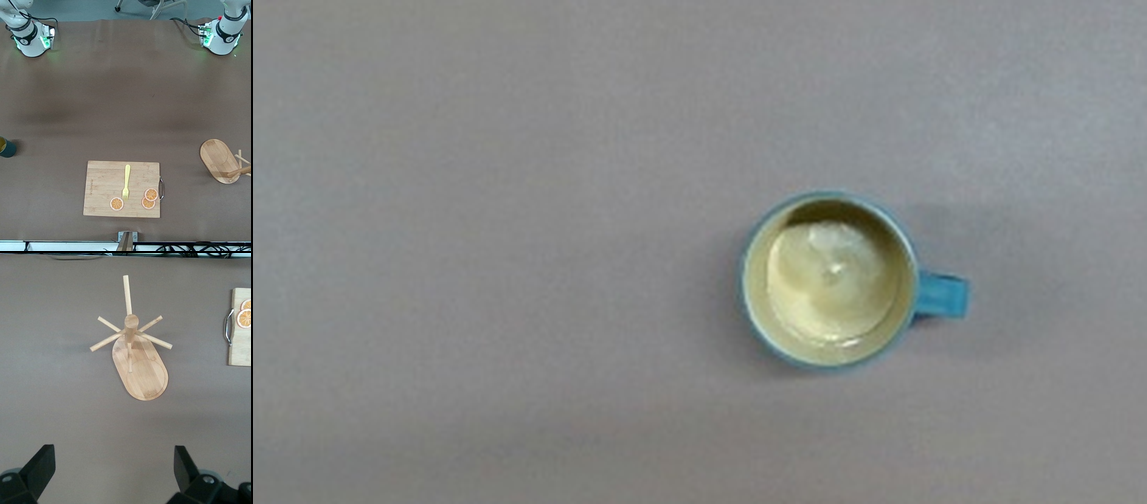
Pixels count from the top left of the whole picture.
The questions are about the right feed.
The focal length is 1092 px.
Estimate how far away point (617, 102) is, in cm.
59.0
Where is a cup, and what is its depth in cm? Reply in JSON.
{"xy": [836, 279], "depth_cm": 57.1}
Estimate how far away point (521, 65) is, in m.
0.59
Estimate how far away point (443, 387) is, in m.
0.60
